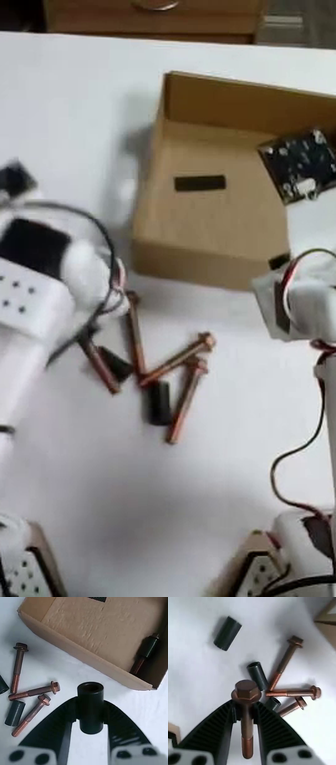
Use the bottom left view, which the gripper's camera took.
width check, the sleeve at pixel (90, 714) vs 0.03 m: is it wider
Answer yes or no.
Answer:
No
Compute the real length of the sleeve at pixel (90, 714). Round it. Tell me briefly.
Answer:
Probably 0.04 m.
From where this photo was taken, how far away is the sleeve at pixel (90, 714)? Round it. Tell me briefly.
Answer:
Depth: 0.12 m.
